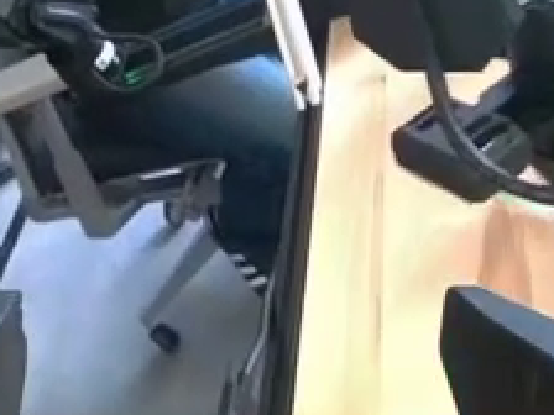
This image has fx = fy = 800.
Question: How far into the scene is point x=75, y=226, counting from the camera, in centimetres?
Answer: Close to 224.6 centimetres.

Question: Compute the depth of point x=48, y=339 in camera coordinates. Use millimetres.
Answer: About 1963 millimetres.

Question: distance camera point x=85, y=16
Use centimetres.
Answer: Approximately 75.2 centimetres.

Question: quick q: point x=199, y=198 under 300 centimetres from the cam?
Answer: yes

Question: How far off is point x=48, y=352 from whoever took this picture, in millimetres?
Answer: 1934 millimetres or so.

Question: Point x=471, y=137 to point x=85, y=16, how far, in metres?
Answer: That's roughly 0.516 metres.

